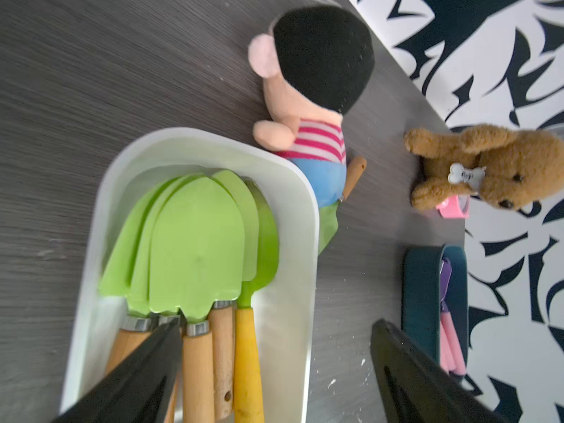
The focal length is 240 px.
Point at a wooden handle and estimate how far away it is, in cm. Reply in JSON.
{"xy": [198, 356], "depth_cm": 17.1}
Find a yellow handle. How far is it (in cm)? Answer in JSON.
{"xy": [247, 386], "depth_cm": 18.7}
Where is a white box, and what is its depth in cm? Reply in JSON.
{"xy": [282, 339], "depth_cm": 21.2}
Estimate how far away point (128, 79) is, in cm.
18.1
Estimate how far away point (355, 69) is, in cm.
19.8
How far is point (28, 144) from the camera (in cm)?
14.6
